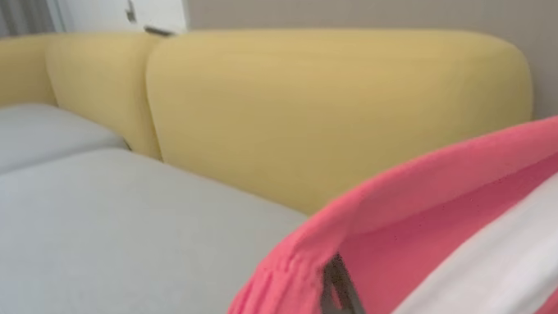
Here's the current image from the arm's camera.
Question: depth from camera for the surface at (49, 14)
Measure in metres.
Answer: 3.069 m.

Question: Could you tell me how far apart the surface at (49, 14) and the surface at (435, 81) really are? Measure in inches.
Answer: 124.5 in.

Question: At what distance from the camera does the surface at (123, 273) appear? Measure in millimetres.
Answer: 645 mm.

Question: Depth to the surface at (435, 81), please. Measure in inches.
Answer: 25.5 in.

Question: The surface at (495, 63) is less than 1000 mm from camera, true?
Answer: Yes.

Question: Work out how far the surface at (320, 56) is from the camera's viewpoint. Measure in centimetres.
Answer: 84.1 cm.

